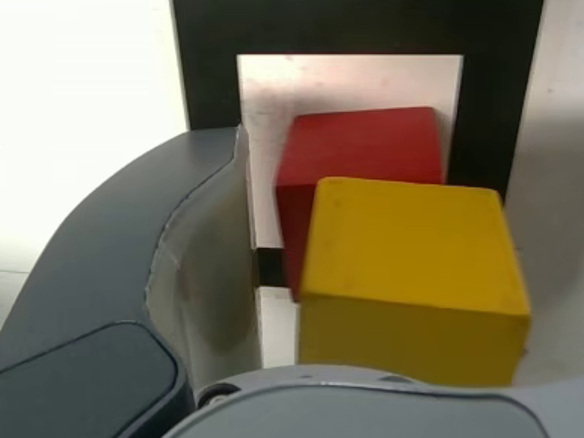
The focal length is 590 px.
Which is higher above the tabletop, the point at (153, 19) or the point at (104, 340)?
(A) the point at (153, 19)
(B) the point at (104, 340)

B

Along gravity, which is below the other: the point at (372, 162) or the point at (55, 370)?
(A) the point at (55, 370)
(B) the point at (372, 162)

B

